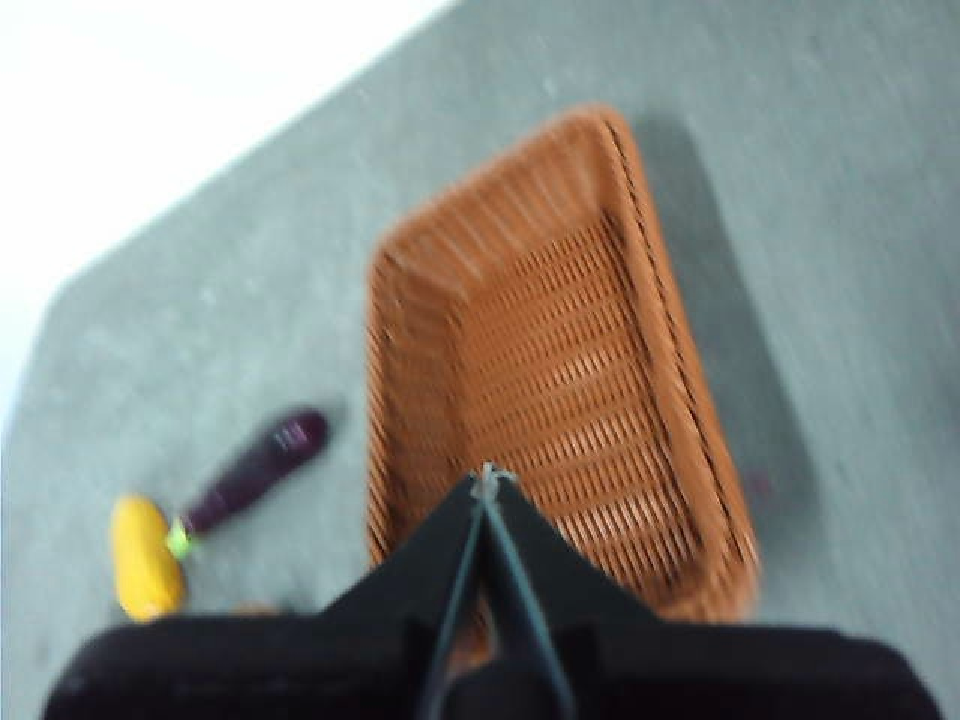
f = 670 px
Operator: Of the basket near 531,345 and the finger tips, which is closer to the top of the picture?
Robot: The basket near 531,345 is closer to the top edge than the finger tips.
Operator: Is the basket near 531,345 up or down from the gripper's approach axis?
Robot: Move down.
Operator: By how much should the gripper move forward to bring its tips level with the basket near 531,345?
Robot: 27.9 centimetres.
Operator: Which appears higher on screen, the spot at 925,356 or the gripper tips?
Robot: The spot at 925,356 is higher in the photo.
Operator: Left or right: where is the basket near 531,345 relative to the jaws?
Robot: That's right.
